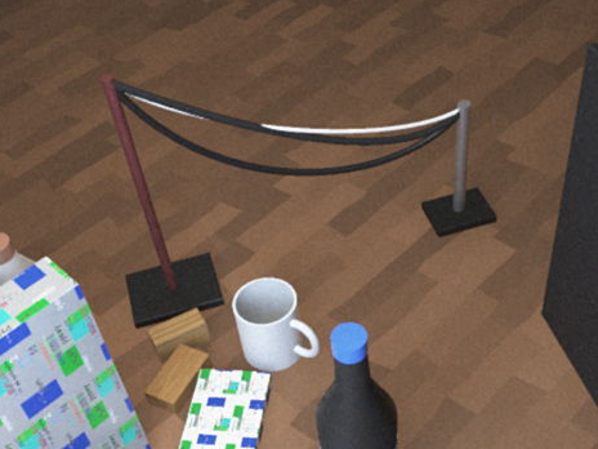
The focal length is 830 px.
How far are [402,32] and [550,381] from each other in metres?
0.814

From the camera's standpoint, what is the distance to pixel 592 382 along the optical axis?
85.1 cm

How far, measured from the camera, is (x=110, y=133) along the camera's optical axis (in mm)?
1444

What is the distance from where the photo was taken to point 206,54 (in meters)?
1.596

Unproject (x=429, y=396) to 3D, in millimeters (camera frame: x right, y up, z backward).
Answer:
(157, -207, -982)

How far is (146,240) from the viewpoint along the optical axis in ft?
4.052

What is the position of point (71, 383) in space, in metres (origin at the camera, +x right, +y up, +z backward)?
(-0.225, -0.157, -0.805)

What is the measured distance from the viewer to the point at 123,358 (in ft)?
3.524

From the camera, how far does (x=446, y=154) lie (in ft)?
4.293

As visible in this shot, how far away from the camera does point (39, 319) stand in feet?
2.424

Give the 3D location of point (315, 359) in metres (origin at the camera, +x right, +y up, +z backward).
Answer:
(0.020, -0.171, -1.041)

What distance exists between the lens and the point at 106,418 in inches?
34.11

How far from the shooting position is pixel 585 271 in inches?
31.86
